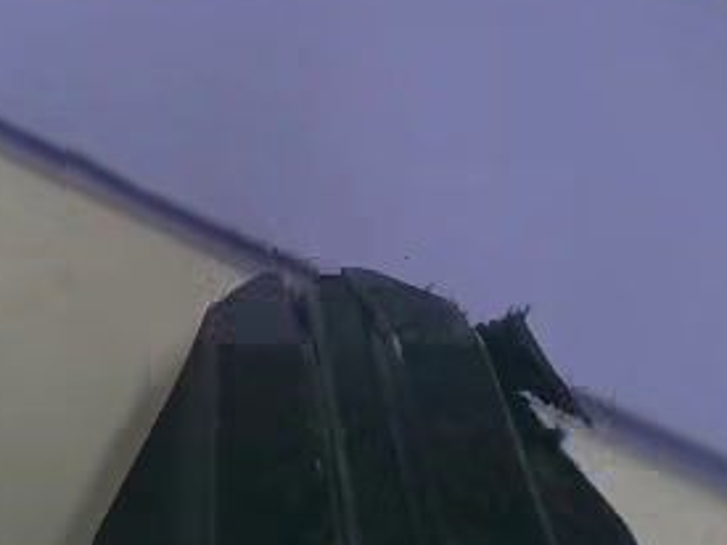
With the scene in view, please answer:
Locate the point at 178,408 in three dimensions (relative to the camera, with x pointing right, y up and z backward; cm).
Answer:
(-1.3, -0.9, -7.2)

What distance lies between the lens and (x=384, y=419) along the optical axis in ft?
0.22

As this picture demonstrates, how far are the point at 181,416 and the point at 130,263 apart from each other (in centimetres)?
3.5

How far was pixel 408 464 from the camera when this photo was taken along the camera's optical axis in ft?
0.21

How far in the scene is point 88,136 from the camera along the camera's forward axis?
0.10 metres

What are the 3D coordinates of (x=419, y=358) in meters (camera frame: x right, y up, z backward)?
(0.004, -0.006, -0.071)

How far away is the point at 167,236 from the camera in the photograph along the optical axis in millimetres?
104

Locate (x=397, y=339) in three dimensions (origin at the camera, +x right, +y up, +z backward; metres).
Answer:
(0.002, -0.005, -0.073)

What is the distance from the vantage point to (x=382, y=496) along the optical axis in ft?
0.20

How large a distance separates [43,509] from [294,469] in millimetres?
37

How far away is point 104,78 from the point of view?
4.23 inches

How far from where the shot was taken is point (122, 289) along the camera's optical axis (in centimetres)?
10.1

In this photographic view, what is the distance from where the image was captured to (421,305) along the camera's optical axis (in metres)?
0.08

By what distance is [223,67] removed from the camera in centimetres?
11.1

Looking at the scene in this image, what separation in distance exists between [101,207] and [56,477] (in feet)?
0.09
